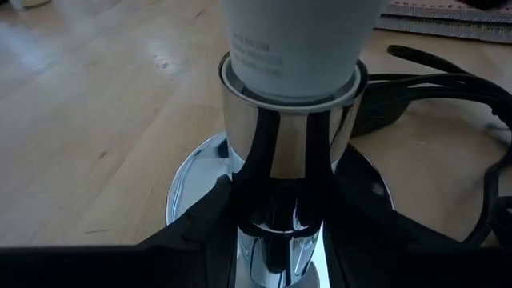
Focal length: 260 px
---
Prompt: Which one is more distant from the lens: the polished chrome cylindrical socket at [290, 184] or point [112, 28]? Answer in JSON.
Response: {"estimate": "point [112, 28]"}

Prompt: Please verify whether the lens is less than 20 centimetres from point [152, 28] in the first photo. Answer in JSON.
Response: {"estimate": false}

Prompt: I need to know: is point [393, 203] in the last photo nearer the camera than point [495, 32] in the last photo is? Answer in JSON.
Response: {"estimate": true}

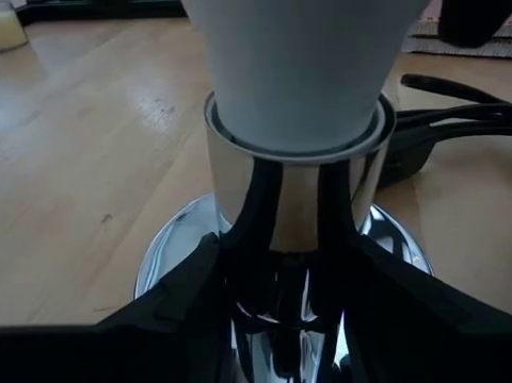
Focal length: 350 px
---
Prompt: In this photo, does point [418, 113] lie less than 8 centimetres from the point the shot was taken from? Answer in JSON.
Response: {"estimate": false}

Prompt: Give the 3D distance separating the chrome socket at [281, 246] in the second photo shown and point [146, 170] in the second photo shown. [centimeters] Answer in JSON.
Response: {"estimate_cm": 13.9}

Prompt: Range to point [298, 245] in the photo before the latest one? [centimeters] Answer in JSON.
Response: {"estimate_cm": 9.4}

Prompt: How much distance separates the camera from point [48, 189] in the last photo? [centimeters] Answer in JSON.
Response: {"estimate_cm": 19.2}

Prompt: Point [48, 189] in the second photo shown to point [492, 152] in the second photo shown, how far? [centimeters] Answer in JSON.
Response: {"estimate_cm": 24.9}

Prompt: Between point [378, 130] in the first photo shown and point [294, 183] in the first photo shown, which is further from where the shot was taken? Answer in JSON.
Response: {"estimate": "point [378, 130] in the first photo shown"}

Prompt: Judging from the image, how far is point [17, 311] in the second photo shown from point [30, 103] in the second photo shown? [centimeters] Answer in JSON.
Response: {"estimate_cm": 21.3}

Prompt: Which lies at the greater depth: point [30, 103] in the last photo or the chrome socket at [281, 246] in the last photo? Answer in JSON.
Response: {"estimate": "point [30, 103] in the last photo"}

